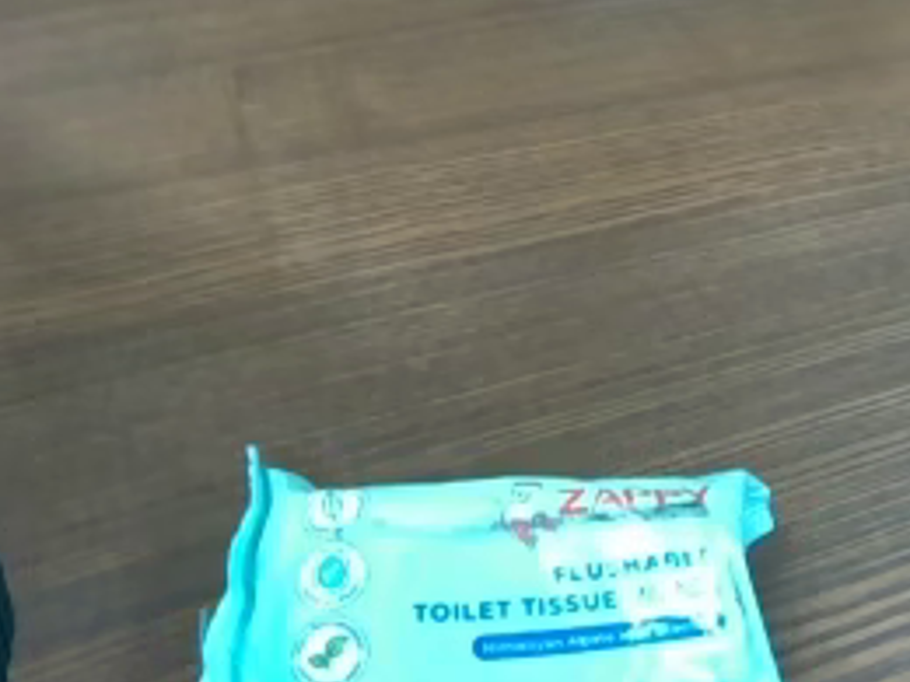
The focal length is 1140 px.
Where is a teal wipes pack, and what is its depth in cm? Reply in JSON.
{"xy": [491, 645], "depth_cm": 21.9}
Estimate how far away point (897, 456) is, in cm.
30.0
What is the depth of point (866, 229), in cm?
36.3
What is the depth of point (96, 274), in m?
0.308
